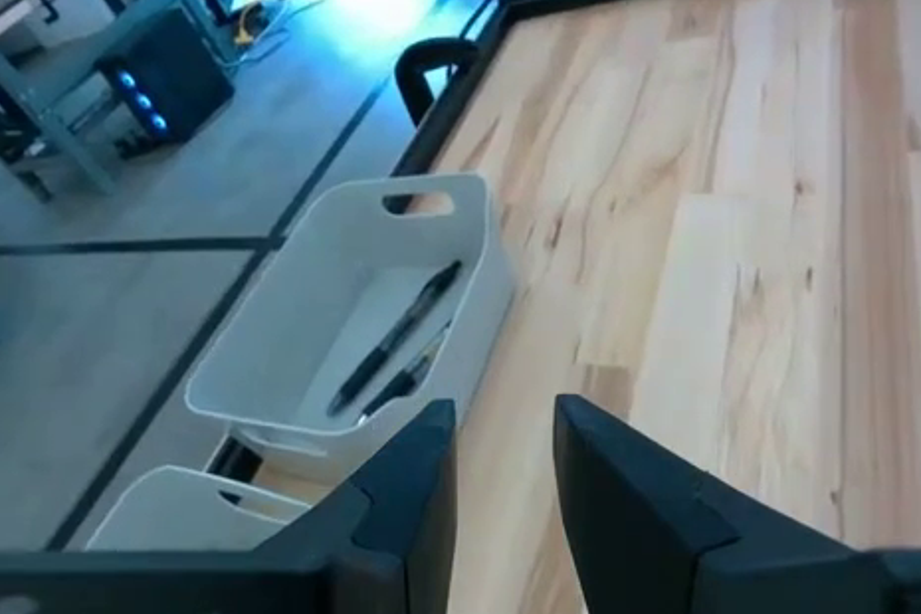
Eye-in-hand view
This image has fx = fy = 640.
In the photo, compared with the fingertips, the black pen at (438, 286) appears higher.
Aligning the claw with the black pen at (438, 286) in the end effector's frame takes 14 millimetres to the left and 84 millimetres down.
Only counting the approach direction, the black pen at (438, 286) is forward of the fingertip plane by 345 millimetres.
